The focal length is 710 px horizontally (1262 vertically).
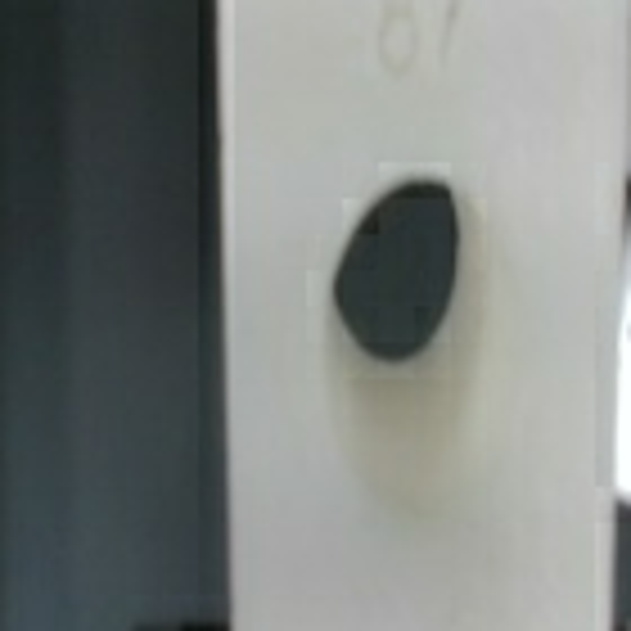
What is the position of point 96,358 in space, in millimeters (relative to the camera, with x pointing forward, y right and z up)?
(184, -55, -6)

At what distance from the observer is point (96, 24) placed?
0.175 metres

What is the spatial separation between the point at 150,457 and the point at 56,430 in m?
0.024

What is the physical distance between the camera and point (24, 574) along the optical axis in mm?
191

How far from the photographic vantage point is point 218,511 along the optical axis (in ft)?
0.628

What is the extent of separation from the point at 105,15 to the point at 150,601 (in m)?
0.086

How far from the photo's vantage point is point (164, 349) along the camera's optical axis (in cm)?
18.5

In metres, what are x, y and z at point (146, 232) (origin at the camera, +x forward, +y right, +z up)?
(0.181, -0.042, 0.012)

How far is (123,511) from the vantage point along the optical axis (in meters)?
0.190

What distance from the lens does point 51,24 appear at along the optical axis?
17.4cm

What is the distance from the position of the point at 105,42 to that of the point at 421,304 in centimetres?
8.7

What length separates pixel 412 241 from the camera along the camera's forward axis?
183mm

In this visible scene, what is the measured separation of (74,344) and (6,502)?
1.17 inches

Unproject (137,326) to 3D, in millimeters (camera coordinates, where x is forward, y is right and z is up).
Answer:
(184, -45, -2)

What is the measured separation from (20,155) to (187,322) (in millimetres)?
46

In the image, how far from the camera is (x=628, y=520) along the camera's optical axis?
0.196 metres

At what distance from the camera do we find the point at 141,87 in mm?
177
